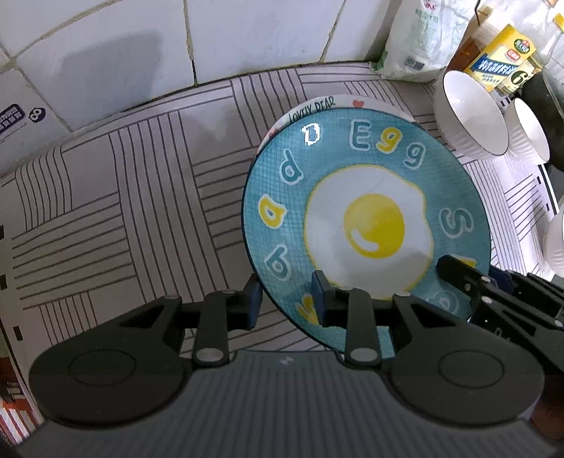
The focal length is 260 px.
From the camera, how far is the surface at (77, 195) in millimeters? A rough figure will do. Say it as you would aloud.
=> One hundred ninety millimetres
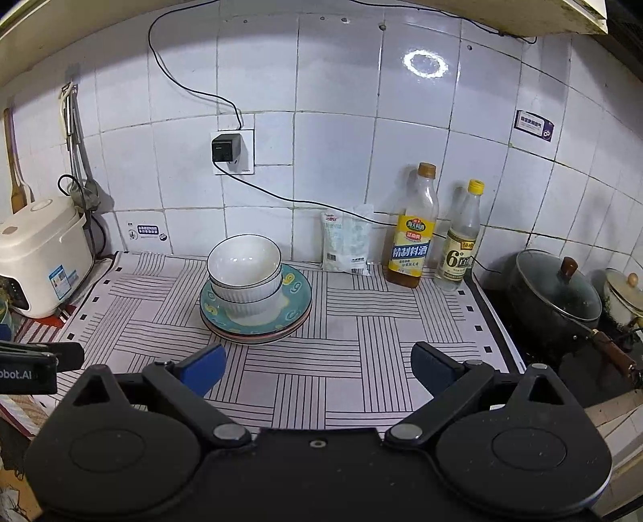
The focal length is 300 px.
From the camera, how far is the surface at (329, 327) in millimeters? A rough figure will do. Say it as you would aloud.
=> Five hundred five millimetres
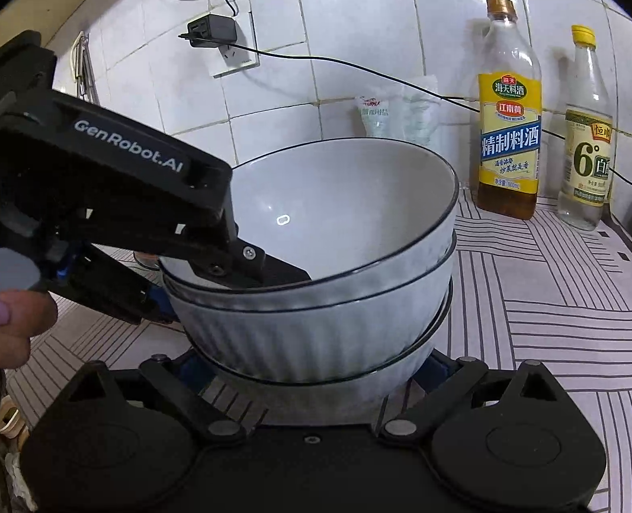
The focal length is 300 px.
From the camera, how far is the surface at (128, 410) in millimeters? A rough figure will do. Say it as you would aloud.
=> Fifty-three millimetres
